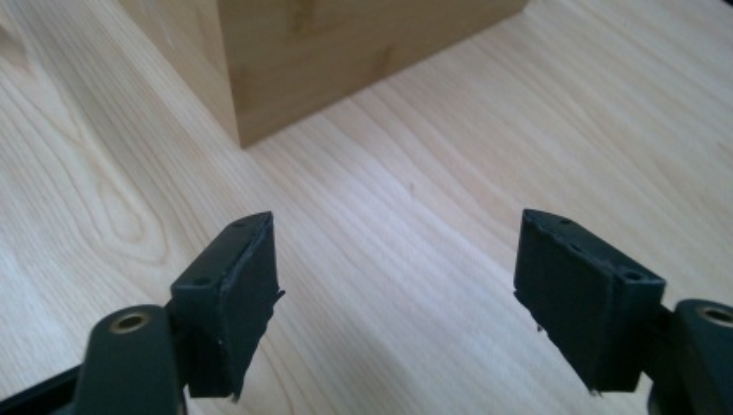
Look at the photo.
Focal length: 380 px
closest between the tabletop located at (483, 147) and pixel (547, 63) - The tabletop located at (483, 147).
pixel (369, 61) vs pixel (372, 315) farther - Pixel (369, 61).
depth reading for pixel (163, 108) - 17.3cm.
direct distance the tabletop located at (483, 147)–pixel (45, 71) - 21.2cm.
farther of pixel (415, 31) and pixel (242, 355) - Pixel (415, 31).
